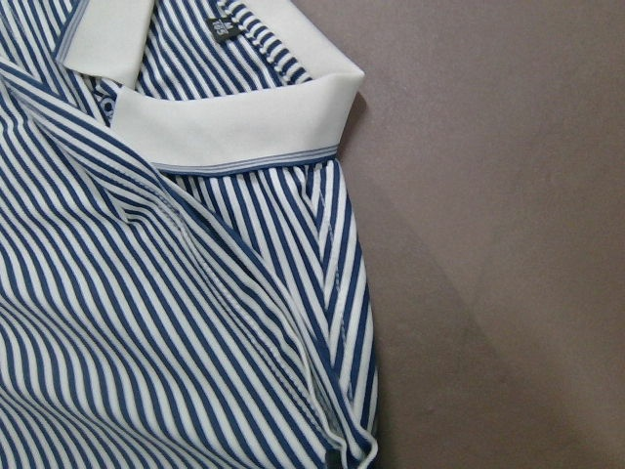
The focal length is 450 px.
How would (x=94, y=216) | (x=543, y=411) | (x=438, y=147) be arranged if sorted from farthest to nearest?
(x=94, y=216) > (x=438, y=147) > (x=543, y=411)

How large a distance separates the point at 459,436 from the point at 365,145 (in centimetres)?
13.2

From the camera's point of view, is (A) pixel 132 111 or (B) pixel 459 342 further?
(A) pixel 132 111

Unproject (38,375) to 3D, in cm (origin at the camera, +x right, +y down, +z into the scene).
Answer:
(-13.1, 6.8, 21.4)

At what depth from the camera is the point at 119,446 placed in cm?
20.4

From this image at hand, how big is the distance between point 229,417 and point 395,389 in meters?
0.071

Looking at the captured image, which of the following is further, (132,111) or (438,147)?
(132,111)

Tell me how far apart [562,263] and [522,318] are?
1.12 inches

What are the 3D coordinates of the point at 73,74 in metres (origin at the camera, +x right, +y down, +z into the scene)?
(-0.134, -0.088, 0.252)

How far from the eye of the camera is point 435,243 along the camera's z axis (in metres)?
0.199

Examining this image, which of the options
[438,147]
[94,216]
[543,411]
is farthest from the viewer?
[94,216]

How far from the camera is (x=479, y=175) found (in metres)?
0.202

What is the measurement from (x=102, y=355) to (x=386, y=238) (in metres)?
0.144

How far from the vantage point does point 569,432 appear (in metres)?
0.174

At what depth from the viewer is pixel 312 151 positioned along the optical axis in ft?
0.702

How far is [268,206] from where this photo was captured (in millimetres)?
210

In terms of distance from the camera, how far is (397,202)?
0.675 ft

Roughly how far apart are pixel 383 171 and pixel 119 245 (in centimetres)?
13.4

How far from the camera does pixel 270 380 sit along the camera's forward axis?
7.64 inches

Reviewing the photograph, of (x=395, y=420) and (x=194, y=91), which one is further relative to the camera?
(x=194, y=91)

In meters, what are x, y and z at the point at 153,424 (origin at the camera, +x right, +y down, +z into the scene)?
(-0.070, 0.084, 0.198)

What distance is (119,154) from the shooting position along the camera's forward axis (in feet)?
0.717

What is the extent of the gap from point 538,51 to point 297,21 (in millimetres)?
117
